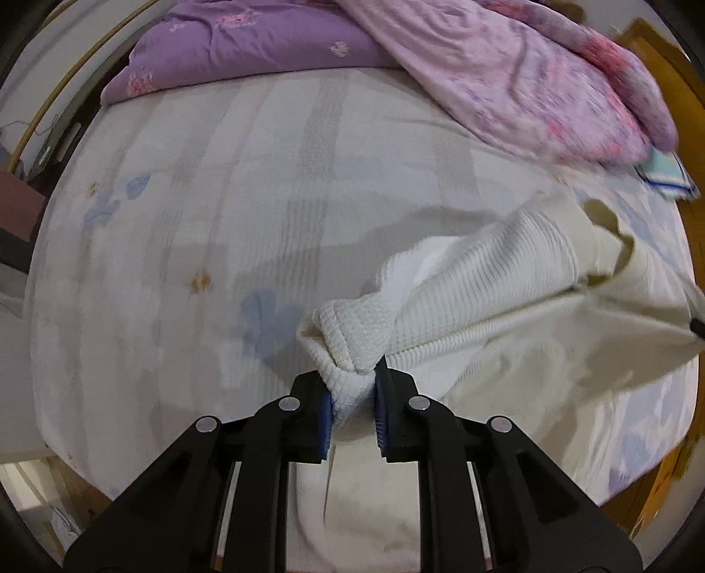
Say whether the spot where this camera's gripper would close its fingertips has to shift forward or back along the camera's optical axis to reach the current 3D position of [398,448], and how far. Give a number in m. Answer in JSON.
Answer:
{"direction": "back", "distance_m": 0.065}

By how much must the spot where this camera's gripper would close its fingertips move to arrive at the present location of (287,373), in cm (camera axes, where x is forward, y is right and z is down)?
(13.4, -6.5, 5.2)

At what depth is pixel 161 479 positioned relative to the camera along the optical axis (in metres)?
0.043

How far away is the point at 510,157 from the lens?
35.3 centimetres

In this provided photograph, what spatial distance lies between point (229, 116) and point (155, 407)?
451 mm

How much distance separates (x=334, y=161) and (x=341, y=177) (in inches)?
1.15

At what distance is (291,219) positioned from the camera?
12.34 inches

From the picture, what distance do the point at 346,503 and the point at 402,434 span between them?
0.260 metres

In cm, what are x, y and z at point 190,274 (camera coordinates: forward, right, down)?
(28.8, -19.5, -1.6)

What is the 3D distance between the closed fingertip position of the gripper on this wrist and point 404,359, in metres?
0.027

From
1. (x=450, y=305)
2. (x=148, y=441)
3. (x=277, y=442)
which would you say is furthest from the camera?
(x=148, y=441)

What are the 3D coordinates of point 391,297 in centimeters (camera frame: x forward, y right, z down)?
(12.1, 1.8, 0.4)

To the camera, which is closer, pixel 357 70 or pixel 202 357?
pixel 202 357

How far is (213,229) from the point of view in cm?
30.9

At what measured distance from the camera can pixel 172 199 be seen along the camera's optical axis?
1.047 ft

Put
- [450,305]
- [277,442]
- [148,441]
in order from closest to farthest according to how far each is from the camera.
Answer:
[277,442] → [450,305] → [148,441]

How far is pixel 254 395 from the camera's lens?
255 millimetres

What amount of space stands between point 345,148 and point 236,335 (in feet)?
0.923

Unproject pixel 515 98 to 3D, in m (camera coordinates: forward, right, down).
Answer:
(0.307, 0.272, -0.314)

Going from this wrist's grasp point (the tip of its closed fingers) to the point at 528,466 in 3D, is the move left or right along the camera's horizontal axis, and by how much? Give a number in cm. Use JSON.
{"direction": "right", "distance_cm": 4.8}

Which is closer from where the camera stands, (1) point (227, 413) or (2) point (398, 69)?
(1) point (227, 413)

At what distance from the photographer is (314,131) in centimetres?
35.1

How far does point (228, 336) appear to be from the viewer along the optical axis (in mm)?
270

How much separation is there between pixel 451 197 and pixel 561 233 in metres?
0.215

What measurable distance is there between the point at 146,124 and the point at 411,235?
0.557 m

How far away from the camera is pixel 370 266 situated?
294 mm
